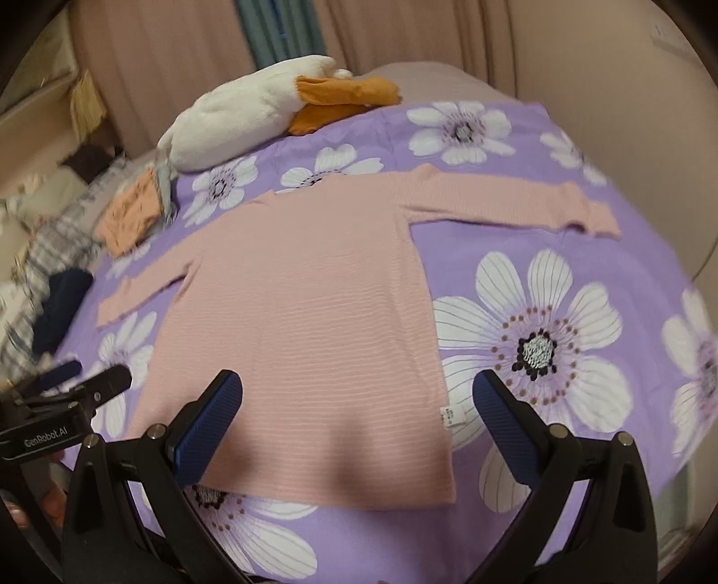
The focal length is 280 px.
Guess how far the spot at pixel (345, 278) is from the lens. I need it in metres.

0.30 m.

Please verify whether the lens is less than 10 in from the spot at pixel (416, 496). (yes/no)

Yes.

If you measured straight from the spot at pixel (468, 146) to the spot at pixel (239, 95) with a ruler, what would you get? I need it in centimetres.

55 cm.

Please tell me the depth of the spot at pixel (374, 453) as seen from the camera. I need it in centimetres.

18 cm.

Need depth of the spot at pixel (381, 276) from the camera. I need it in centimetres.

29 cm.

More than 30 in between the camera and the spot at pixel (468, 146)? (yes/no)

No.

